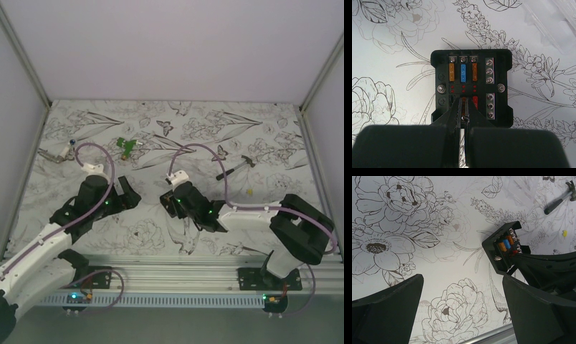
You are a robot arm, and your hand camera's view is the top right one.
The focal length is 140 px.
Say how much deeper the floral-print sheet seen at column 387, row 38 sits than the fuse box seen at column 471, row 75.
=> ~3 cm
From the camera, how far is the spot at column 538, row 119?
=> ~18 cm
How far does the spot at column 435, row 35 lie from the point of view of this shot?
=> ~18 cm
Range to the spot at column 558, row 67?
=> ~18 cm
which one is more distant the spot at column 455, row 37 or the spot at column 437, row 61
=> the spot at column 455, row 37
Give me the depth of the spot at column 456, row 153.
=> ~6 cm
From where this photo was taken, how far away is the spot at column 516, row 59?
=> ~18 cm
